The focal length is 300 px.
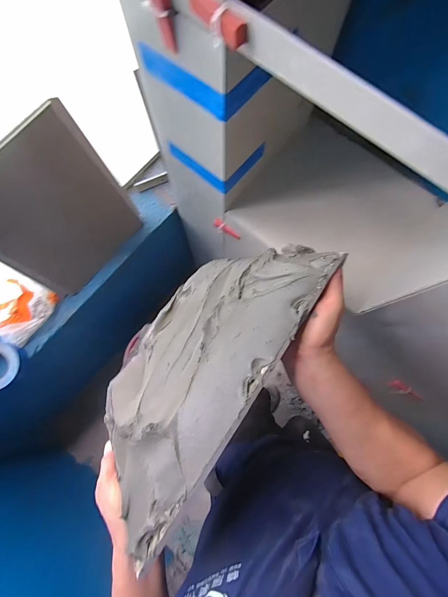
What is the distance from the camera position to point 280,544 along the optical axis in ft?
0.929

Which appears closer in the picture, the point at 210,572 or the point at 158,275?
the point at 210,572

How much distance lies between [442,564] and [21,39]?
904 mm

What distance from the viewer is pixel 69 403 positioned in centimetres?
108.1

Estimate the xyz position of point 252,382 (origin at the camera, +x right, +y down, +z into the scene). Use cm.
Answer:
(2.9, 8.5, 30.4)

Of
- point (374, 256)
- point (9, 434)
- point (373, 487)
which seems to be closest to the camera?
point (373, 487)

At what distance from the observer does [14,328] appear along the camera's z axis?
770mm

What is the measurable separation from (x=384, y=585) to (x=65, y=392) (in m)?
1.076

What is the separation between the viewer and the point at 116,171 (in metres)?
0.846

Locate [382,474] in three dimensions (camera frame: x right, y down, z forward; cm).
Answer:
(18.9, 20.9, 35.8)

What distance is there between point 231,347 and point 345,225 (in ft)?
1.800

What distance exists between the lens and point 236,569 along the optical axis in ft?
0.889

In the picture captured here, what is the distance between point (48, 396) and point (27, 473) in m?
0.256

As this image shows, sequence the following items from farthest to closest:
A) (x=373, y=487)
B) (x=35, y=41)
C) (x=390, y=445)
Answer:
(x=35, y=41) → (x=373, y=487) → (x=390, y=445)

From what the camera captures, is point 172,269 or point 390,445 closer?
point 390,445

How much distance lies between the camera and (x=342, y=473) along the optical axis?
0.402m

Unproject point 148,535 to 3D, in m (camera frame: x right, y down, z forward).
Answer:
(-0.068, 0.216, 0.274)

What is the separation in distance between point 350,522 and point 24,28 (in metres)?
0.876

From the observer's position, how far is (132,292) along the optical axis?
985mm

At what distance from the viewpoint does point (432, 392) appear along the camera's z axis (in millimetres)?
680

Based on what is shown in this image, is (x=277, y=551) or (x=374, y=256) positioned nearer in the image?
(x=277, y=551)

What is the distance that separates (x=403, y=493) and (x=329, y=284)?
0.845ft
